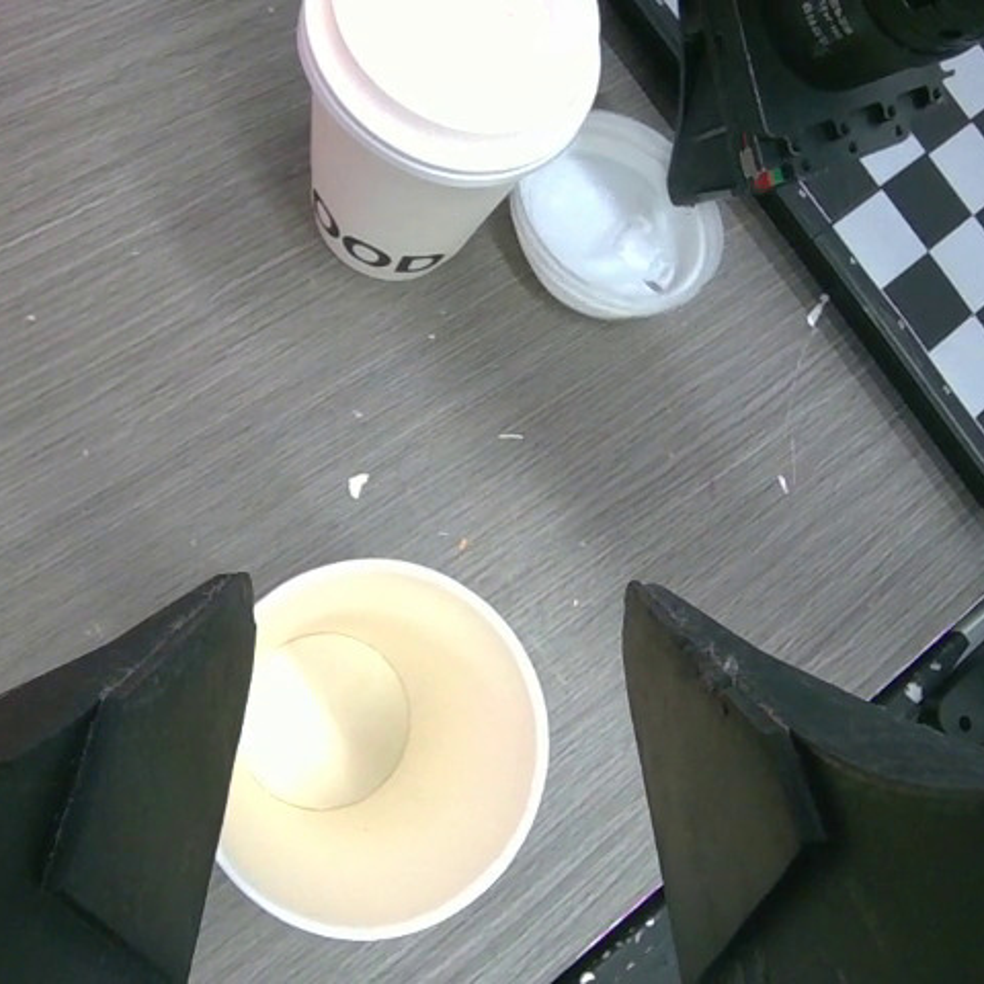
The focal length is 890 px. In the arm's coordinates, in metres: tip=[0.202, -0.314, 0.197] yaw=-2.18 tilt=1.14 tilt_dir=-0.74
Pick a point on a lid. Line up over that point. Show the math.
Lid: at (622, 251)
Spot straight below the gripper: (313, 666)
Gap right in the picture ~ 0.121 m
Gap up in the picture ~ 0.171 m
Picture right, in the arm's axes = (cos(yaw), sin(yaw)) = (cos(-2.18), sin(-2.18)) = (-0.572, -0.820)
Picture up, in the arm's axes = (-sin(yaw), cos(yaw)) = (0.820, -0.572)
Move = gap right * picture right + gap up * picture up = 0.121 * (-0.572, -0.820) + 0.171 * (0.820, -0.572) = (0.071, -0.197) m
Goal = tip + move = (0.202, -0.314) + (0.071, -0.197) = (0.273, -0.511) m
Length of the move = sqrt(0.071**2 + (-0.197)**2) = 0.209 m
Lined up before the move (within 0.02 m)? 0.209 >= 0.02, so no
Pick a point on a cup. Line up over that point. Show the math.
Cup: at (454, 80)
Spot straight below the gripper: (313, 666)
Gap right in the picture ~ 0.020 m
Gap up in the picture ~ 0.152 m
Picture right, in the arm's axes = (cos(yaw), sin(yaw)) = (cos(-2.18), sin(-2.18)) = (-0.572, -0.820)
Picture up, in the arm's axes = (-sin(yaw), cos(yaw)) = (0.820, -0.572)
Move = gap right * picture right + gap up * picture up = 0.020 * (-0.572, -0.820) + 0.152 * (0.820, -0.572) = (0.113, -0.103) m
Goal = tip + move = (0.202, -0.314) + (0.113, -0.103) = (0.315, -0.417) m
Length of the move = sqrt(0.113**2 + (-0.103)**2) = 0.153 m
Lined up before the move (within 0.02 m)? 0.153 >= 0.02, so no
